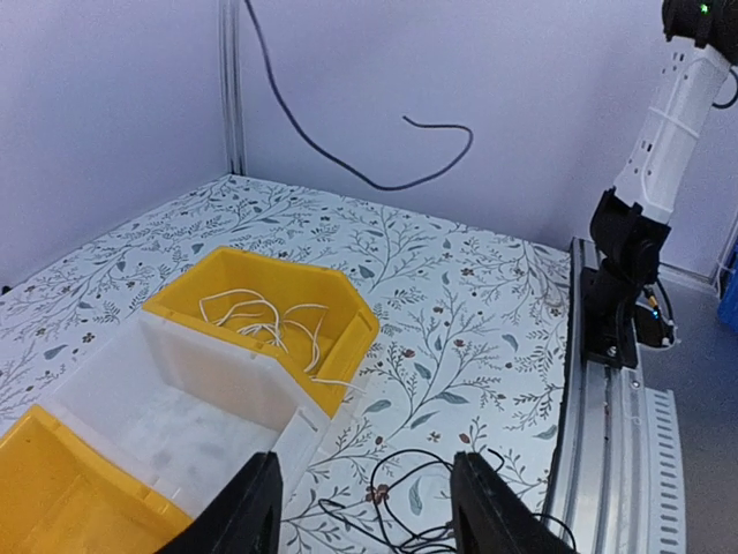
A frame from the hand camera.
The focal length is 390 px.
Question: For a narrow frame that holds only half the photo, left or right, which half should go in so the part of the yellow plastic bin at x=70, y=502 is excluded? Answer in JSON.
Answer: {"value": "right"}

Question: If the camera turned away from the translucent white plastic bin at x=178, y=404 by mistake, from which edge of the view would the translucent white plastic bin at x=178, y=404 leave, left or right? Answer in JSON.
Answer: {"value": "left"}

